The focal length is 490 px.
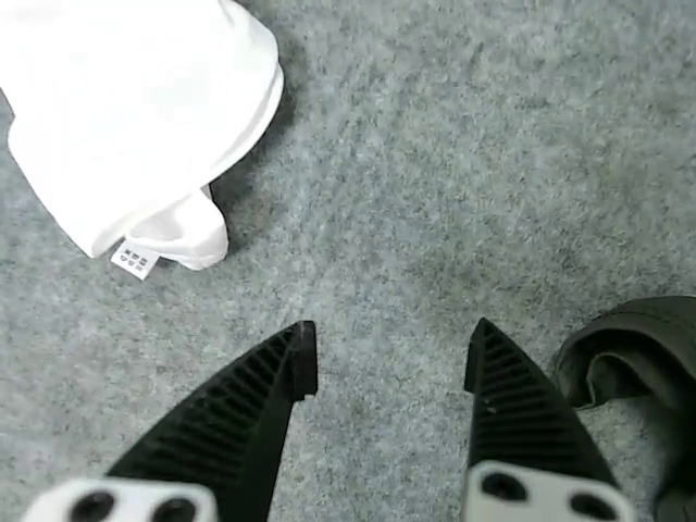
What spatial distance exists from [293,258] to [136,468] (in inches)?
4.37

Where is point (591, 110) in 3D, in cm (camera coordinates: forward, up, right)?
(17.4, 5.1, 9.0)

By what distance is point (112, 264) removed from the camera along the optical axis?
0.189 metres

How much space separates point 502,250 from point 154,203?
0.122 meters

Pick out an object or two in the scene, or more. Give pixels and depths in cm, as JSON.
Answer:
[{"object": "white shirt", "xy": [131, 108], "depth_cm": 15.7}, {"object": "olive sleeve", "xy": [631, 347], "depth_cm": 16.1}]

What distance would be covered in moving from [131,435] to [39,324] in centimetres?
5.6

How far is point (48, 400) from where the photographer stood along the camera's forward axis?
0.198 m

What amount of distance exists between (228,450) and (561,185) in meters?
0.147

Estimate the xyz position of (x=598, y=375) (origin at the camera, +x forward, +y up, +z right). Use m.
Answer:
(0.171, -0.042, 0.091)

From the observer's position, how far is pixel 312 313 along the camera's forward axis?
7.39 inches

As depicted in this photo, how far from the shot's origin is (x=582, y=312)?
183 millimetres

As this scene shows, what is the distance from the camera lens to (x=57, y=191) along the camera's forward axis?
153 mm

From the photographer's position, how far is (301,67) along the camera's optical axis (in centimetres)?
17.7

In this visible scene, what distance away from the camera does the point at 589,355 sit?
172mm

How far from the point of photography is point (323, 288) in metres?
0.186
